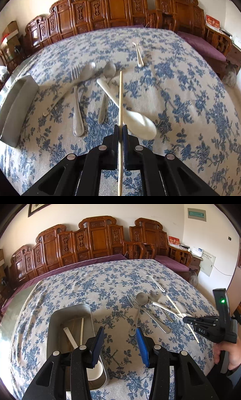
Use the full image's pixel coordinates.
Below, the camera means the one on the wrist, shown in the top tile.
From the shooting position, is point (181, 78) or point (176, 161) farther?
point (181, 78)

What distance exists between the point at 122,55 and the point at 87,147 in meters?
0.248

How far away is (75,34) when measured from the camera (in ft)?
3.476

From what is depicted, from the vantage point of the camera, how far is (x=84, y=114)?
16.3 centimetres

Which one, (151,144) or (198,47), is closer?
(151,144)

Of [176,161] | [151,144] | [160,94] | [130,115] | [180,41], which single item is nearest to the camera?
[176,161]

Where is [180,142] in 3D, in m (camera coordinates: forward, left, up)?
(0.117, -0.087, -0.062)

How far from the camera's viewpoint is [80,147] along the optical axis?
128 millimetres

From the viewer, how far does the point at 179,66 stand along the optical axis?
226 mm

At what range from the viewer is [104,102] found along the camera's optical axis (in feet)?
0.571

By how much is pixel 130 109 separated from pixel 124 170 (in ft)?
0.303

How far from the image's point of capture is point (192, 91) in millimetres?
170

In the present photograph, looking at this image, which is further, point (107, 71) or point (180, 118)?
point (107, 71)

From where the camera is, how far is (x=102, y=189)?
0.088 metres

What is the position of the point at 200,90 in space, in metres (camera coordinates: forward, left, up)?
(0.171, -0.177, 0.020)

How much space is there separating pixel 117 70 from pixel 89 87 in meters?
0.077

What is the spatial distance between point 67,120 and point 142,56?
0.241m

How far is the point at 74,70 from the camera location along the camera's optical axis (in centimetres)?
25.3

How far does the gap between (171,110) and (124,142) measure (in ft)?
0.345

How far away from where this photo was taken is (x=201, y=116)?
13.5 cm

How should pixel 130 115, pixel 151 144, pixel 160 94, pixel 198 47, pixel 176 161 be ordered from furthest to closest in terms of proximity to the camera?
pixel 198 47 → pixel 160 94 → pixel 130 115 → pixel 151 144 → pixel 176 161

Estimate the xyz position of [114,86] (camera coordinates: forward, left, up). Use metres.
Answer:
(0.196, 0.012, 0.023)

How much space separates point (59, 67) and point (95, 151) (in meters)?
0.319
